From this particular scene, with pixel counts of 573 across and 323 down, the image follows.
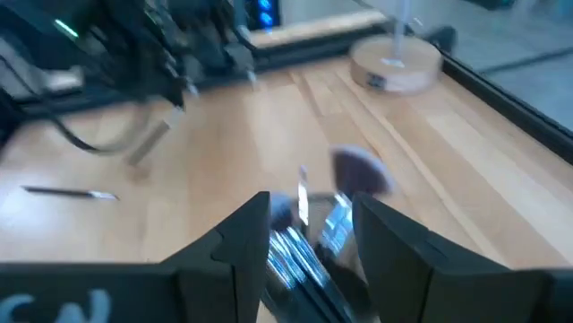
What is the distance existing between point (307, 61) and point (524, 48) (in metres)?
2.836

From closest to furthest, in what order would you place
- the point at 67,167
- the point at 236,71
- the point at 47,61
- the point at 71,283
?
the point at 71,283
the point at 47,61
the point at 67,167
the point at 236,71

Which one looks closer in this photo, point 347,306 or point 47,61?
point 347,306

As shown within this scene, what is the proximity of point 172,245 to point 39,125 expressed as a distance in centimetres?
41.2

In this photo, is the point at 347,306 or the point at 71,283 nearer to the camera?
the point at 71,283

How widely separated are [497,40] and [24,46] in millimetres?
3334

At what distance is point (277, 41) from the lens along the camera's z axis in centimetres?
62.3

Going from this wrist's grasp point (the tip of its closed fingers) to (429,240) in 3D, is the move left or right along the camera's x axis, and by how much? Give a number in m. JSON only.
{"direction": "right", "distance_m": 0.023}

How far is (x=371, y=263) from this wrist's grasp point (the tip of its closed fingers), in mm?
28

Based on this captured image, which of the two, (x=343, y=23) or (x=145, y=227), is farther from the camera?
(x=343, y=23)

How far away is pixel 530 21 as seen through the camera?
9.181 ft

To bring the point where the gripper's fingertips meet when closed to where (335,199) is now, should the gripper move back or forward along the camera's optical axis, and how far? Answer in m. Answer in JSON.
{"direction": "forward", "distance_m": 0.103}

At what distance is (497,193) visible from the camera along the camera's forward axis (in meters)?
0.319

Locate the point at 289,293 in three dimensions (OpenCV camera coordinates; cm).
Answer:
(0.2, 8.5, 18.8)

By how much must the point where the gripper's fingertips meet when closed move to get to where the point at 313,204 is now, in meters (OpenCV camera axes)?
(0.009, 0.012, 0.104)

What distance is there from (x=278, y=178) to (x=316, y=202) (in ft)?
0.516

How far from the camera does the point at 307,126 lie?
0.437 m

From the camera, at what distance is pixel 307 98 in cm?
49.0

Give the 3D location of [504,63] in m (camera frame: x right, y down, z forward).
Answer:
(1.759, -0.799, 2.333)

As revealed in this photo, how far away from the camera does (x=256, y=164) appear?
15.31 inches

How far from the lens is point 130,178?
0.395 metres

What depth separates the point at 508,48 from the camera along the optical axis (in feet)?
8.156

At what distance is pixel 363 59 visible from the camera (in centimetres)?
49.5

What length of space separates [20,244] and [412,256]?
44.0 centimetres

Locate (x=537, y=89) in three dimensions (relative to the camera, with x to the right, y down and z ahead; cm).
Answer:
(176.8, -51.4, 203.5)

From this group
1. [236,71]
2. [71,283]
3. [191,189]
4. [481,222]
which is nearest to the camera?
[71,283]

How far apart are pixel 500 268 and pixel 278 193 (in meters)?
0.302
